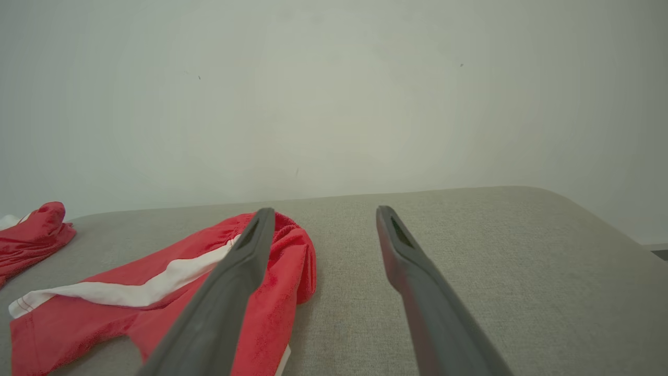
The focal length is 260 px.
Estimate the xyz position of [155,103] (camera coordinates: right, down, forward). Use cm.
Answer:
(-44.2, -25.8, 61.3)

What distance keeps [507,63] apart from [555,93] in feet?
0.395

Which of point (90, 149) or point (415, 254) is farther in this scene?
point (90, 149)

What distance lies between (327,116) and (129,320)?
19.84 inches

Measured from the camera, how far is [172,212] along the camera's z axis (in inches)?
19.46

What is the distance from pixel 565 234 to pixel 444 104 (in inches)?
13.89

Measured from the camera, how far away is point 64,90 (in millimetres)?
624

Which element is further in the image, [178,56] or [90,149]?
[90,149]

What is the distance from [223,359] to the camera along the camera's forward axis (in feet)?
0.213

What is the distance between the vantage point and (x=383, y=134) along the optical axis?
0.587 meters

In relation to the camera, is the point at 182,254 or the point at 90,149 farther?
the point at 90,149

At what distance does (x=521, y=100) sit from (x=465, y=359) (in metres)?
0.646

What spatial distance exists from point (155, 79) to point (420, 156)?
0.654m

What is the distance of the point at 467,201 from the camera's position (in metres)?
0.406

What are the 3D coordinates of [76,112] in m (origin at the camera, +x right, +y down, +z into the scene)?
(-0.689, -0.255, 0.646)

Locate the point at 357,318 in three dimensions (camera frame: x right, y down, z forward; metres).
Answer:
(0.021, 0.101, 0.233)

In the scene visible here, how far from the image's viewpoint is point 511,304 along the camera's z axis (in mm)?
227

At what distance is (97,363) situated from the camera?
0.220m

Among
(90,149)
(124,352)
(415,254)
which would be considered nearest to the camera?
(415,254)

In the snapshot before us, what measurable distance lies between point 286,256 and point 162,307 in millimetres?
144

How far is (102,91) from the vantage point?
615 mm

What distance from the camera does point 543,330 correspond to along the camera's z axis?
0.203 metres

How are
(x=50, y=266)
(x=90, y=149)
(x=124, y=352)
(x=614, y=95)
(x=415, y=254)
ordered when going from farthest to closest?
(x=90, y=149) > (x=614, y=95) > (x=50, y=266) > (x=124, y=352) > (x=415, y=254)
